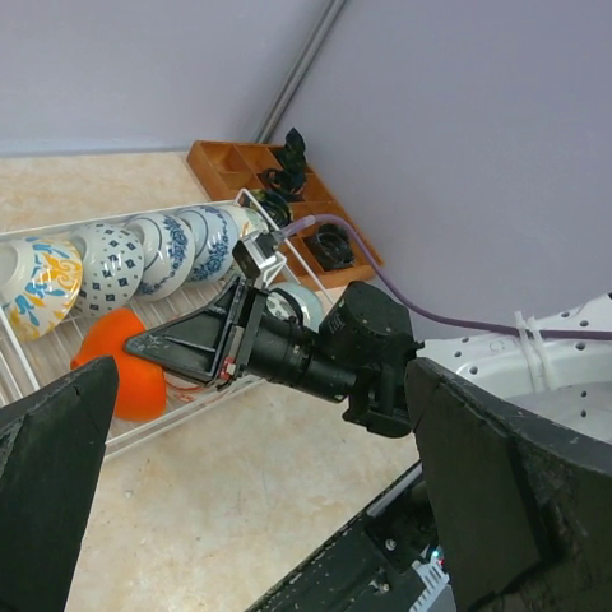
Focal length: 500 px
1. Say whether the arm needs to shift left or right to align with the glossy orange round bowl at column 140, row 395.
left
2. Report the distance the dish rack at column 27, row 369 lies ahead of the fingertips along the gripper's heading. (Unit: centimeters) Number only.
15.2
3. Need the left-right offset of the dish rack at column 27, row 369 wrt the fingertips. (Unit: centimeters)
left by 20.3
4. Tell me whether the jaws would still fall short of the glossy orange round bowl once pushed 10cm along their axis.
yes
